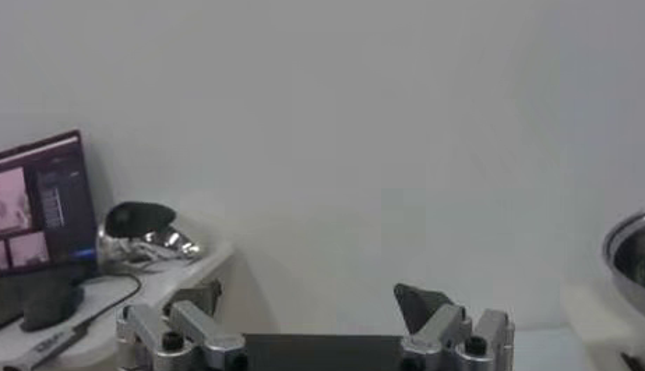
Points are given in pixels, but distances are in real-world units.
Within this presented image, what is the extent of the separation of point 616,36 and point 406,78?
0.264m

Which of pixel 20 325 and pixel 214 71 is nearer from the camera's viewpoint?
pixel 20 325

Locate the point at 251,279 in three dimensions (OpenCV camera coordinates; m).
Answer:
(-0.124, 0.164, 0.798)

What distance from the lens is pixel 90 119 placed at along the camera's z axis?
83.2cm

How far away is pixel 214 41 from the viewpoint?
744mm

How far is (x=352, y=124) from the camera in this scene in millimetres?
708

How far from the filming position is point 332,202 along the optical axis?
2.415 ft

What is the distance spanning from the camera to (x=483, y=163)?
2.194ft

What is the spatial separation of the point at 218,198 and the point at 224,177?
0.039 m

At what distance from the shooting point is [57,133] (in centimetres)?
85.7

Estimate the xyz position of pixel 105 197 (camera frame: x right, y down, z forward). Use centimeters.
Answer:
(-41.5, 2.3, 85.1)

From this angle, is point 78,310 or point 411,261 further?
point 411,261

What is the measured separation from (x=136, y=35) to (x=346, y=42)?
1.238 feet

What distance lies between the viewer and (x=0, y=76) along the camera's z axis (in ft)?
2.865

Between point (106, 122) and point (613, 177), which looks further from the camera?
point (106, 122)

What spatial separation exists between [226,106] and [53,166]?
37.6 centimetres

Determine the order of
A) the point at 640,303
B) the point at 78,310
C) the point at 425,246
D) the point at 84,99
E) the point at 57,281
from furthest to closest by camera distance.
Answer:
the point at 84,99 → the point at 57,281 → the point at 425,246 → the point at 78,310 → the point at 640,303

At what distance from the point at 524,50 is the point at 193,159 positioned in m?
0.539

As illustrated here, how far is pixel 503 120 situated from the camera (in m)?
0.652

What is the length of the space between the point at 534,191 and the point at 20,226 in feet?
3.067

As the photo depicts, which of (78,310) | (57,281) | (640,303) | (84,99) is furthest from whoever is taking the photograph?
(84,99)

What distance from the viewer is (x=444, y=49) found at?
2.154ft

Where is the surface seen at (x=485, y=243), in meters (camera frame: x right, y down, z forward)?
(0.237, 0.084, 0.686)
